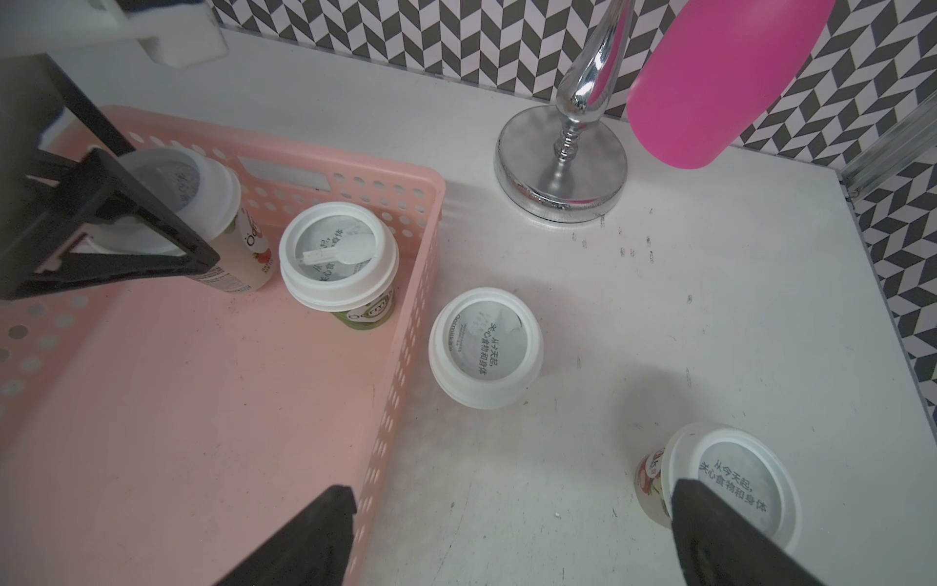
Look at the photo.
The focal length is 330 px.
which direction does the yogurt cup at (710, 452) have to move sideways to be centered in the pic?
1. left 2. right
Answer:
1.
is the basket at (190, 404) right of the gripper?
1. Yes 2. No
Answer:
2.
